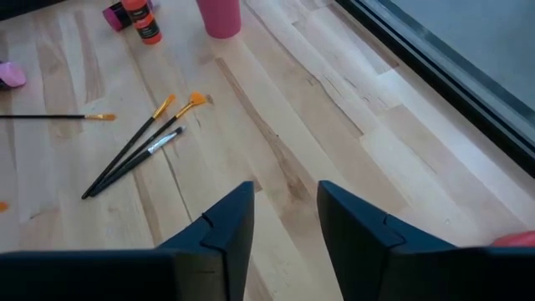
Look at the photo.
Input: If only the right half of the picture were kept, would the paintbrush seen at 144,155 be cropped out? Format: JSON
Output: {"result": "yes"}
Input: Should the gripper head right in the camera's view if it wants to get sideways closer to the orange bottle seen at 153,38? Format: JSON
Output: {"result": "no"}
Input: Suppose a fan blew on the paintbrush from the side that faces the centre of the picture. Which way would it get pushed, right or left? Format: JSON
Output: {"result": "left"}
Input: Someone who gets it right says the pink cup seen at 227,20 is on which side of the gripper in the camera view, right or left? Format: JSON
Output: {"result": "left"}
Input: If the gripper's shell got scuffed by the pink cup, which side, left or right in the camera's view, would the scuff most likely be on? Format: JSON
Output: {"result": "left"}
